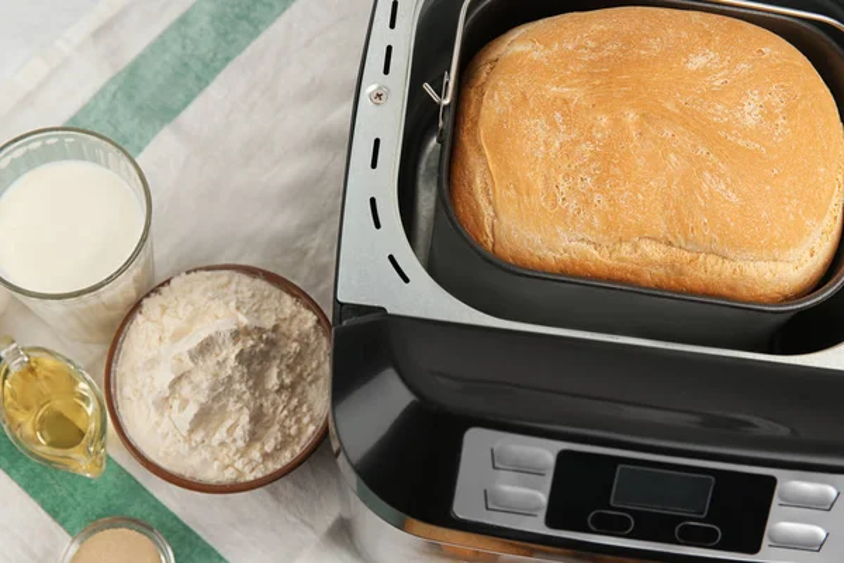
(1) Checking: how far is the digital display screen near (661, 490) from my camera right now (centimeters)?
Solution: Around 70.1 cm
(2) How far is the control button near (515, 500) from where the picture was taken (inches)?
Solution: Around 27.9 in
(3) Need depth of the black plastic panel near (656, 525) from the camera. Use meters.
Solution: Around 0.706 m
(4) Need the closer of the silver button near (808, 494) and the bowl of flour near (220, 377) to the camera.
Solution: The silver button
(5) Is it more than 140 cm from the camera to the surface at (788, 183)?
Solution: No
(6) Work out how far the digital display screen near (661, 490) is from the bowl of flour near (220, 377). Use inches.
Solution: Around 11.8 in
